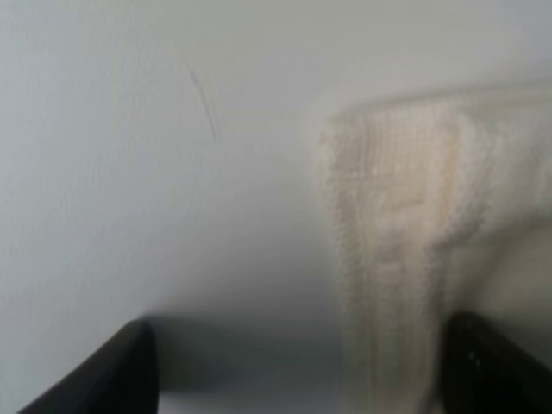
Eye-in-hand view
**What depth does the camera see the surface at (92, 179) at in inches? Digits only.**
4.3

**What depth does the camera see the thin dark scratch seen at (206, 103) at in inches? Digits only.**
4.1

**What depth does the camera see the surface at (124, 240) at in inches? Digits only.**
4.4

